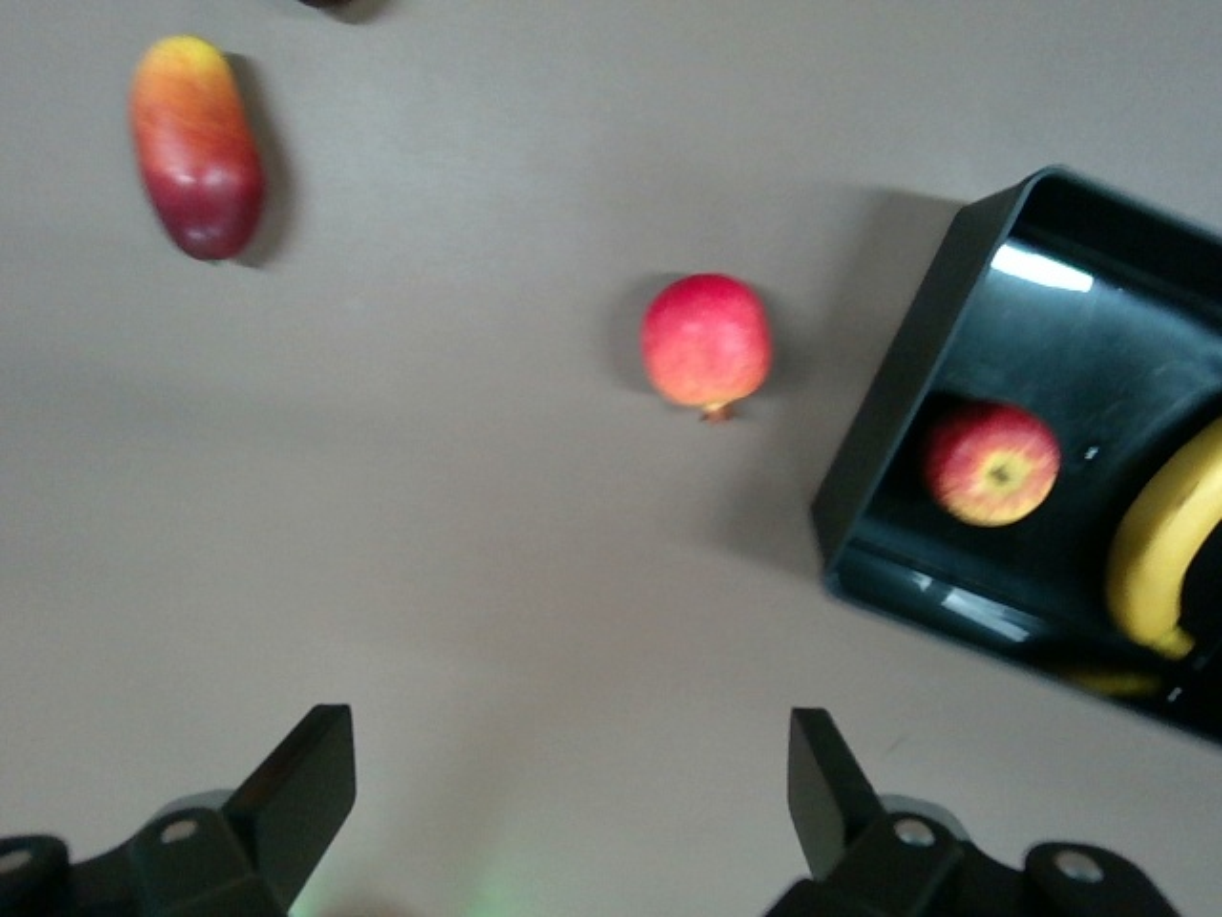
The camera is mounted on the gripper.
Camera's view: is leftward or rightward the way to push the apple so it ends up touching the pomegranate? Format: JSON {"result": "leftward"}
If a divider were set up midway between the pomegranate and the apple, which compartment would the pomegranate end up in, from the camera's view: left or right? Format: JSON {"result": "left"}
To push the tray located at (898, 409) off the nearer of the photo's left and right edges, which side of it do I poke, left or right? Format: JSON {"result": "left"}
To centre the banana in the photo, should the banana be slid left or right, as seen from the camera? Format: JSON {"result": "left"}
